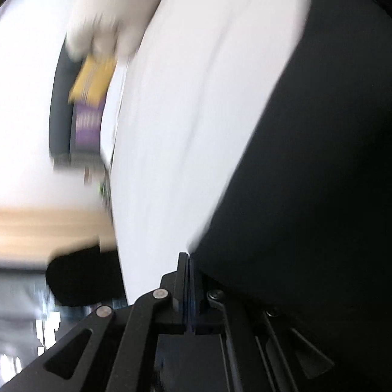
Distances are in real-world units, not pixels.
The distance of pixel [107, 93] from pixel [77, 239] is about 136.7 centimetres.
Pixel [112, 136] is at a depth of 110.0 centimetres.
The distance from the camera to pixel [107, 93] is 108.5 centimetres.
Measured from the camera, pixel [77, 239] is 154.0 centimetres away.
